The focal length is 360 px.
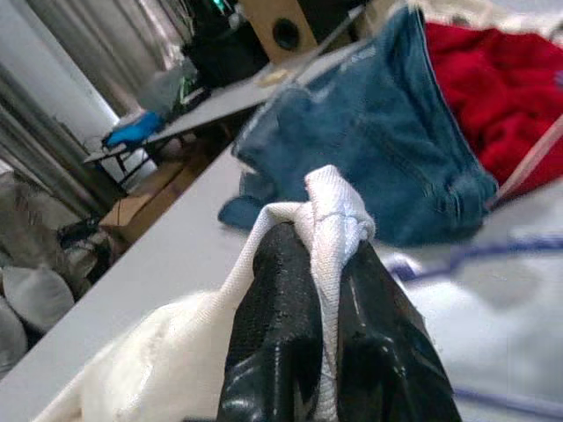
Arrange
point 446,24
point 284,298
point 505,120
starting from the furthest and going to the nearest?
point 446,24 > point 505,120 > point 284,298

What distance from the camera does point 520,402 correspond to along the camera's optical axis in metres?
0.214

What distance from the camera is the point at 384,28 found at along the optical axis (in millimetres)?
413

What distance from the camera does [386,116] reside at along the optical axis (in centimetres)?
36.3

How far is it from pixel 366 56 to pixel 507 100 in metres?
0.162

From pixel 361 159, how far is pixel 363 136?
24mm

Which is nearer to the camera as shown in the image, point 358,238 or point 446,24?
point 358,238

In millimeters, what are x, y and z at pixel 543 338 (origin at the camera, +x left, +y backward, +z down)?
(-170, -234, 82)

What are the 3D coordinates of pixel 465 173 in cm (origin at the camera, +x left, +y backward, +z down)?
(-15.7, -30.8, -3.4)

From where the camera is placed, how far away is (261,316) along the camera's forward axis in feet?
0.201

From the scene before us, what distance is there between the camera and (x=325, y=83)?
52.6 cm

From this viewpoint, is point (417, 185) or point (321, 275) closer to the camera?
point (321, 275)

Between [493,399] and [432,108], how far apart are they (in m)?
0.261

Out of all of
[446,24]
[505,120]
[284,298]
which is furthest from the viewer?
[446,24]

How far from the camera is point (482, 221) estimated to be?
323mm

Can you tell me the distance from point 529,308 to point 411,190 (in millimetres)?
139

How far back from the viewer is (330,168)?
0.088 m

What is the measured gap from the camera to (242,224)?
51.8 centimetres

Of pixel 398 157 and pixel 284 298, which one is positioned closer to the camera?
pixel 284 298

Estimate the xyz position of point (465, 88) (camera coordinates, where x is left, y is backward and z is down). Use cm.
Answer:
(-18.5, -36.3, -12.7)

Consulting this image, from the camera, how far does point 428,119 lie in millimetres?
363

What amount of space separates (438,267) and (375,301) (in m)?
0.282

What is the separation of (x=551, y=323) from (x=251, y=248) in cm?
24.0
